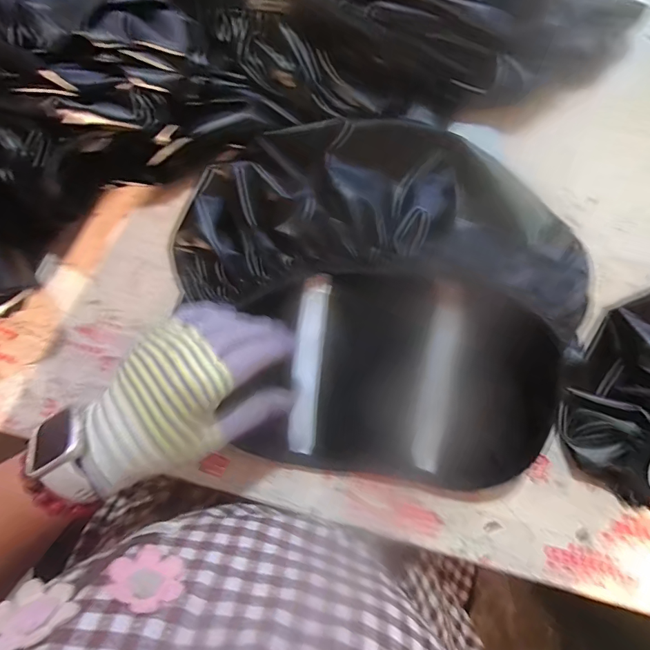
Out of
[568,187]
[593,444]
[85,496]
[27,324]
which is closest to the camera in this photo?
[85,496]

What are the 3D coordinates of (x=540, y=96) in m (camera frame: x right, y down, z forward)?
(0.229, -0.243, 0.465)

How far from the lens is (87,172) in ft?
1.424

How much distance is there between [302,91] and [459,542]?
0.451 meters

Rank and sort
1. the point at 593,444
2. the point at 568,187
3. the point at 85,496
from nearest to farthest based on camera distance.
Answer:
the point at 85,496, the point at 593,444, the point at 568,187

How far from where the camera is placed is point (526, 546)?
37.0cm

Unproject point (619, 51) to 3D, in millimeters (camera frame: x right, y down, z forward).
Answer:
(317, -295, 474)

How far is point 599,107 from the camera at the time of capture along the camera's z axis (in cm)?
47.5

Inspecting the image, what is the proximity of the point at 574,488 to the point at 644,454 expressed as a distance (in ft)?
0.212

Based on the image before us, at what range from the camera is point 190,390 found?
27.3 centimetres

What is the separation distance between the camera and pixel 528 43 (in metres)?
0.441

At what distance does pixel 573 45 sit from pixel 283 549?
55.1 centimetres

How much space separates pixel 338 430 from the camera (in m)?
0.393

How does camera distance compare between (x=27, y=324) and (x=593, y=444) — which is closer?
(x=593, y=444)

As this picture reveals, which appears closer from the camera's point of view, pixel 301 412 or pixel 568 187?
pixel 301 412

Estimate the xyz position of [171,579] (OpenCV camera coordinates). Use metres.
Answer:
(-0.088, 0.146, 0.243)

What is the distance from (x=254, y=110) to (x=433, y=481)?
1.272 ft

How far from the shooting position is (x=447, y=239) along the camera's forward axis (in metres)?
0.414

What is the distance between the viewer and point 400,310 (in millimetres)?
406

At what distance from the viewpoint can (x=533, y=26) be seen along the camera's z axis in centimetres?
43.9

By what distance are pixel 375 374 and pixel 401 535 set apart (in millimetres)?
139

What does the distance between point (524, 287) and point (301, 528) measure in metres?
0.261

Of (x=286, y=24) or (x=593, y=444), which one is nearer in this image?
(x=593, y=444)
